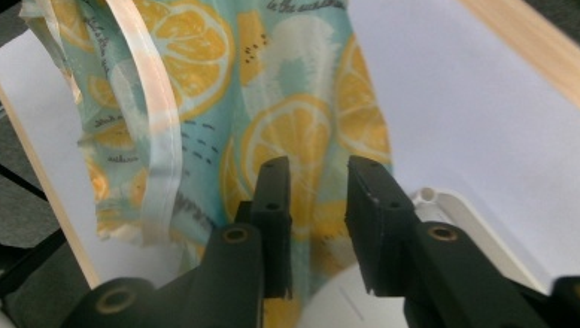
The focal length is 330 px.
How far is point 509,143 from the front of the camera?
1.075 ft

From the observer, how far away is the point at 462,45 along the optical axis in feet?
1.176

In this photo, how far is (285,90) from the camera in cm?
11.7

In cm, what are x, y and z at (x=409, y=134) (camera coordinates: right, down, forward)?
(12.6, -3.1, 34.1)

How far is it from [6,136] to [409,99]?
4.654 ft

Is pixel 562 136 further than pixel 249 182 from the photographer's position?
Yes

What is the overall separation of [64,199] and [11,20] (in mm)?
1413

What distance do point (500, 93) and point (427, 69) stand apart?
79 mm

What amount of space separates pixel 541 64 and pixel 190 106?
15.73 inches

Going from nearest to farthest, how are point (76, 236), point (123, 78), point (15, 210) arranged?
point (123, 78) → point (76, 236) → point (15, 210)

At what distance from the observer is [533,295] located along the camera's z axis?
6.1cm

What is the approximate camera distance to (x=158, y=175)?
9.5 cm

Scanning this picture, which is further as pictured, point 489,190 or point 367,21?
point 367,21

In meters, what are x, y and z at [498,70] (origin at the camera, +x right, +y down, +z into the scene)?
(0.225, -0.101, 0.347)

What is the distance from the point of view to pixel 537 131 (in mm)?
328

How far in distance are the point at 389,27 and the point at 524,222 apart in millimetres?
250

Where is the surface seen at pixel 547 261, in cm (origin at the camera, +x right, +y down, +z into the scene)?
(24.0, 9.1, 29.9)

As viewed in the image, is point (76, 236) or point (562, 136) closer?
point (562, 136)

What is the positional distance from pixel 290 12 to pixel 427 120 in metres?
0.266

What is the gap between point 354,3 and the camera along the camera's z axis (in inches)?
15.22

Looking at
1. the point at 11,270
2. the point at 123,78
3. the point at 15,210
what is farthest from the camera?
the point at 15,210

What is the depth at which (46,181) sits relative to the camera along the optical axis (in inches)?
14.81

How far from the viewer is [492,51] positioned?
13.91 inches
